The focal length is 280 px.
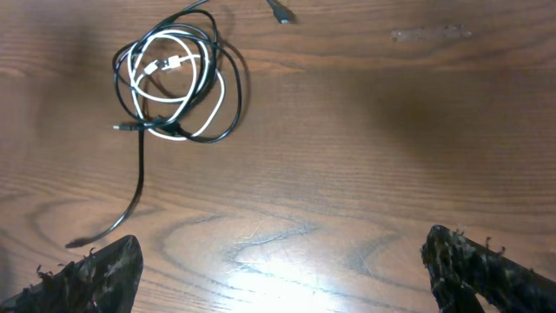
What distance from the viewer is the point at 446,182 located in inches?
11.28

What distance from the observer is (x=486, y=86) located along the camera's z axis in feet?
0.961

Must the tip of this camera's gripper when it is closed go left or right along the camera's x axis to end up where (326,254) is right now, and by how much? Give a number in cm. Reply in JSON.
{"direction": "right", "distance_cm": 5.4}

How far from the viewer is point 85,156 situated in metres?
0.392

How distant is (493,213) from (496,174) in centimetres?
3.9

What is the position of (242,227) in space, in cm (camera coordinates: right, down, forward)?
(-3.8, 8.3, 32.6)

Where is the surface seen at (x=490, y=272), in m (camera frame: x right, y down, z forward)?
(0.051, 0.028, 0.066)

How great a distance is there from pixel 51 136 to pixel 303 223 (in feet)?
1.277

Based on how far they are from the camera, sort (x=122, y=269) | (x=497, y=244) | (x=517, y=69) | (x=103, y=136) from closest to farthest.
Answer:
(x=122, y=269), (x=497, y=244), (x=517, y=69), (x=103, y=136)

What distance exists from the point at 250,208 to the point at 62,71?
1.200 ft

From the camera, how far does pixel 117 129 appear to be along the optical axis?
38.7 centimetres

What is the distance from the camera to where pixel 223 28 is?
1.233 ft

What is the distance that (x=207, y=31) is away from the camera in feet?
1.247

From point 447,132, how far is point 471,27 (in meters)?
0.122

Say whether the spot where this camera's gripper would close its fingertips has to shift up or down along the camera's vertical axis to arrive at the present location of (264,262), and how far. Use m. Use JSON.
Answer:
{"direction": "down", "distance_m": 0.084}

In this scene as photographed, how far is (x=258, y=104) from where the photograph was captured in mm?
346

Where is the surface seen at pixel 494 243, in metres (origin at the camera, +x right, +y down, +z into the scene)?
(0.211, 0.085, 0.268)

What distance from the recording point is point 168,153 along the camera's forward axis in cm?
36.3

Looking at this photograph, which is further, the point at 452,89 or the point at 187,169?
the point at 187,169

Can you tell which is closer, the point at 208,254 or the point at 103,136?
the point at 208,254

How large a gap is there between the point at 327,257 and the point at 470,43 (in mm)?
279

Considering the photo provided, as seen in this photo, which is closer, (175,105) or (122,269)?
(122,269)

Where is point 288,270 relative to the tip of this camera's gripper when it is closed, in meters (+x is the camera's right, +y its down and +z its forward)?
(0.015, 0.091, 0.212)

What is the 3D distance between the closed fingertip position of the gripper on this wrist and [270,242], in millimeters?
230

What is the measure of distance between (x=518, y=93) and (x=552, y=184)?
0.094m

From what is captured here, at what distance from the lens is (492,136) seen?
11.18 inches

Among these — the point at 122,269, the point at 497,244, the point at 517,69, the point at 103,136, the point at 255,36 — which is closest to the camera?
the point at 122,269
